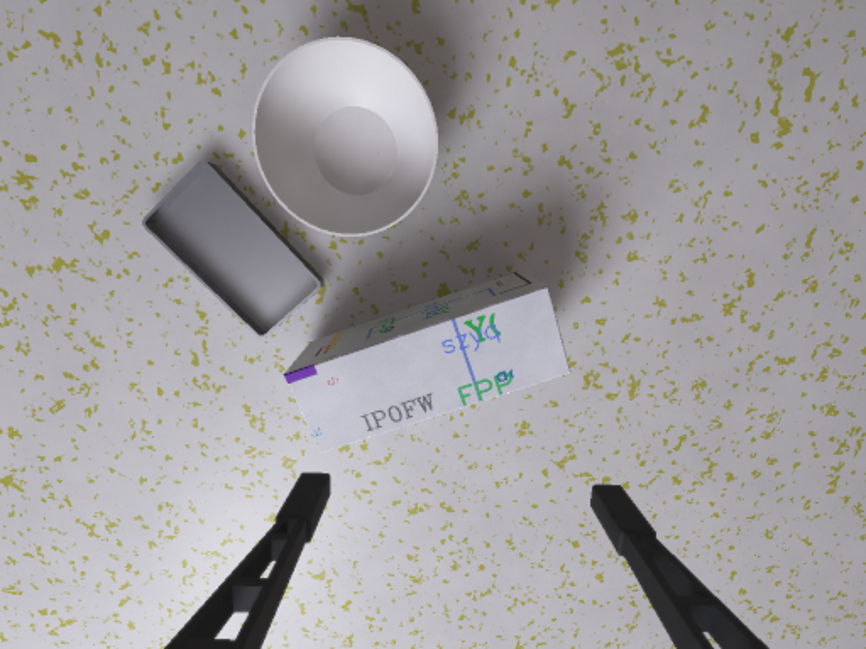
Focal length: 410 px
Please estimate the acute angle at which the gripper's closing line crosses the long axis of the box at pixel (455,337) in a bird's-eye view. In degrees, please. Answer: 21°.
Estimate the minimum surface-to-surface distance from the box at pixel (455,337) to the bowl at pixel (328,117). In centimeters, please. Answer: 5.1 centimeters.
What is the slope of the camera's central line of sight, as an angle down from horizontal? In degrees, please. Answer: 74°.
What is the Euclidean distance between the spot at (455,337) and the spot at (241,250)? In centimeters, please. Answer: 14.2 centimeters.
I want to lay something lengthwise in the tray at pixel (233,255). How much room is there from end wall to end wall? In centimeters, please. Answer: 9.0 centimeters.
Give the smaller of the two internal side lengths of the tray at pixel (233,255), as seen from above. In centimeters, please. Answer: 5.0 centimeters.
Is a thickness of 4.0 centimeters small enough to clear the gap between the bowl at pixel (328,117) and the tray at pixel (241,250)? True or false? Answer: False.
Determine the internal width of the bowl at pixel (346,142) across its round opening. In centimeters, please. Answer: 8.7 centimeters.
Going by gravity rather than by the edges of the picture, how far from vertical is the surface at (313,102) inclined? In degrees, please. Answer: 45°.
